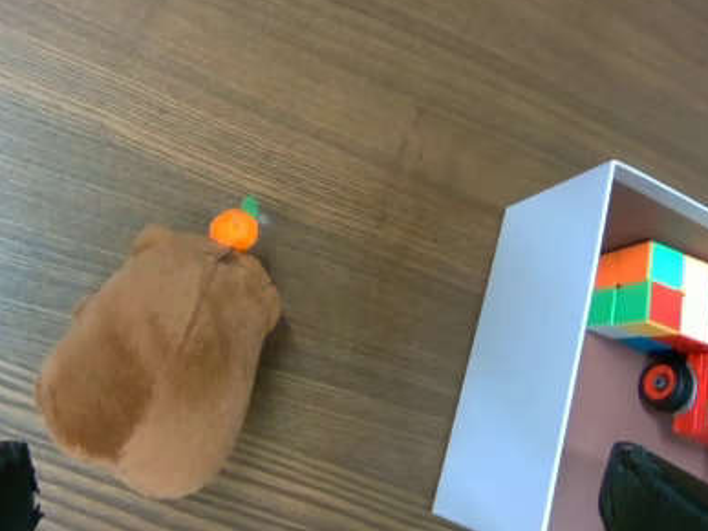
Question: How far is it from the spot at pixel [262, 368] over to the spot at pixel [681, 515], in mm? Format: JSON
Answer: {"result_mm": 251}

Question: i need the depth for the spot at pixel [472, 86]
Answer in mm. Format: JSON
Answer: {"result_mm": 394}

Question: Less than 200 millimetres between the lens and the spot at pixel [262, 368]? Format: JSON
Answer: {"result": false}

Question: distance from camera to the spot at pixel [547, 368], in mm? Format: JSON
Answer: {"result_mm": 289}

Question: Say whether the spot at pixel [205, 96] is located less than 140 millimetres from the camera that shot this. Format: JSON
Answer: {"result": false}

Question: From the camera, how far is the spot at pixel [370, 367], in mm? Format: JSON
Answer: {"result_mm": 332}

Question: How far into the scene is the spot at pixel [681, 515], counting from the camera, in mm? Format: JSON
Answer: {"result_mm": 77}

